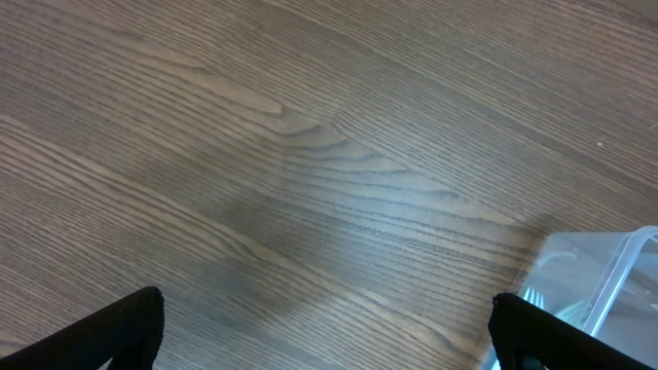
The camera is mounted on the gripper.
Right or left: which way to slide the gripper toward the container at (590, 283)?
right
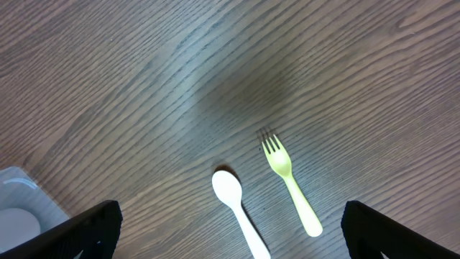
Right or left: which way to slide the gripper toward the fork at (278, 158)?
right
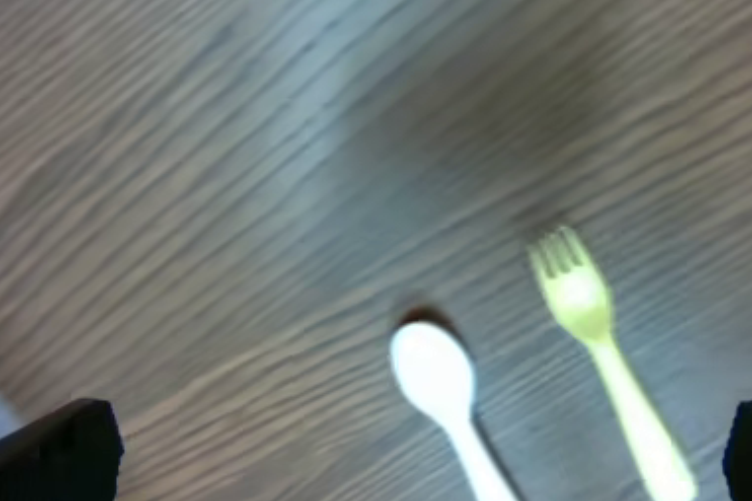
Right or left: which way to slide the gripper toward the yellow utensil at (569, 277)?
right
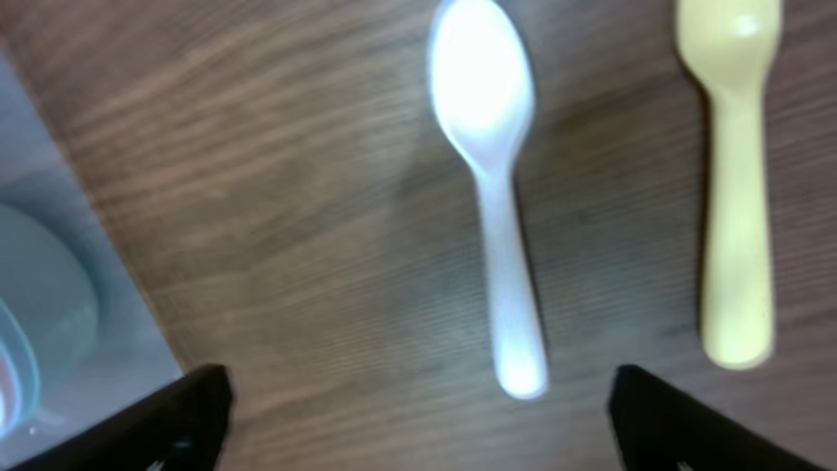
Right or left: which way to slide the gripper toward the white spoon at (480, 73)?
right
